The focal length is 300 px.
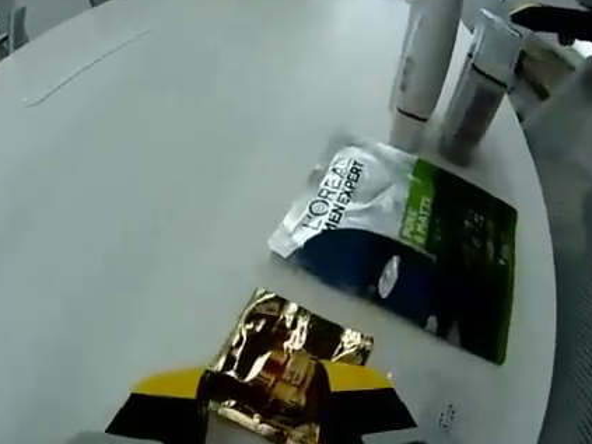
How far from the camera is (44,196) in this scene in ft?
0.54

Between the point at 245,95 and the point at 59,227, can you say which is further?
the point at 245,95

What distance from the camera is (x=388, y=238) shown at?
0.538ft

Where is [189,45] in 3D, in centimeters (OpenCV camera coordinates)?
(-13.0, -23.6, 32.5)

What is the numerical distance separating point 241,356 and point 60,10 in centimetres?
312.4

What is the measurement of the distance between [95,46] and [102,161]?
13.91 inches

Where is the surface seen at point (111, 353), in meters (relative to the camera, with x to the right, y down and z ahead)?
(-0.089, 0.066, 0.115)

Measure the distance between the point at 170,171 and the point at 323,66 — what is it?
0.697 ft

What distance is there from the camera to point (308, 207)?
17.4cm

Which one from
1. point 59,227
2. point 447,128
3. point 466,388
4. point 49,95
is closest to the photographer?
point 466,388

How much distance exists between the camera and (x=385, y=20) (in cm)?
48.3

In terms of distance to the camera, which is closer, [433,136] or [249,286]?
[249,286]

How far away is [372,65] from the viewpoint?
314mm

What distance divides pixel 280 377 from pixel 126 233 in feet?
0.39

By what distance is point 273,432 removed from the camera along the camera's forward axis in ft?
0.35

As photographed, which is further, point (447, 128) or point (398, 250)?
point (447, 128)

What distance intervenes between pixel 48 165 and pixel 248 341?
221 millimetres

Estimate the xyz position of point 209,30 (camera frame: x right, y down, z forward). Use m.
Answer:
(-0.117, -0.290, 0.364)

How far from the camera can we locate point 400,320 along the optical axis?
0.14 metres

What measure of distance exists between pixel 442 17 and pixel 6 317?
0.32 metres

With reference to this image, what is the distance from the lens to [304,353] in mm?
128

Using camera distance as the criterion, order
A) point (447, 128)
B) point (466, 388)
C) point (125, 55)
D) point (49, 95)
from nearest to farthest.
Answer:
point (466, 388) → point (447, 128) → point (49, 95) → point (125, 55)

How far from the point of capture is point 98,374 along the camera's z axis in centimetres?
10.7
